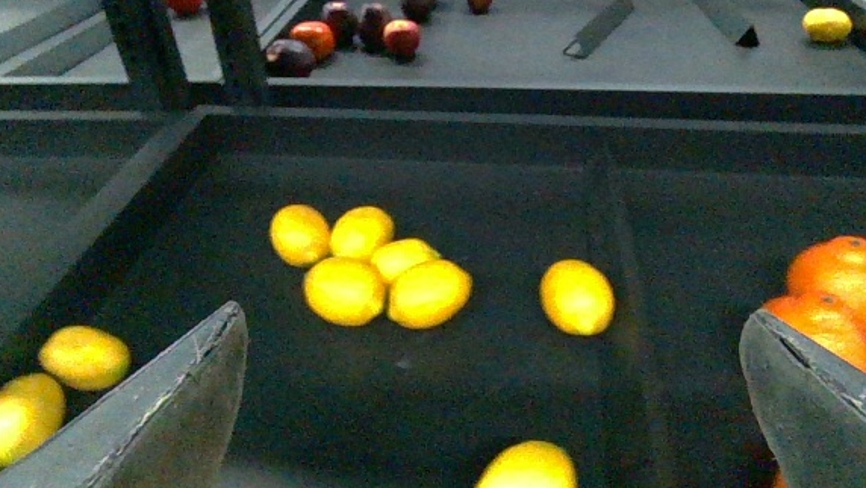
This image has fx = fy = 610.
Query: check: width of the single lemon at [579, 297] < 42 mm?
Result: Nope
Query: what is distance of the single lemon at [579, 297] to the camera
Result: Roughly 59.0 cm
